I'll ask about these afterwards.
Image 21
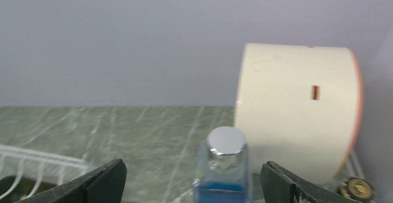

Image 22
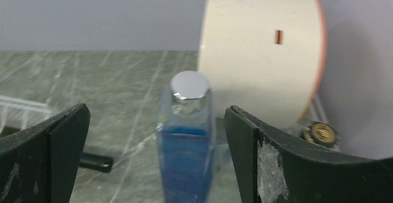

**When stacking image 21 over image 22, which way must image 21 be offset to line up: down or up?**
Up

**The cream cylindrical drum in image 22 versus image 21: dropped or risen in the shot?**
Risen

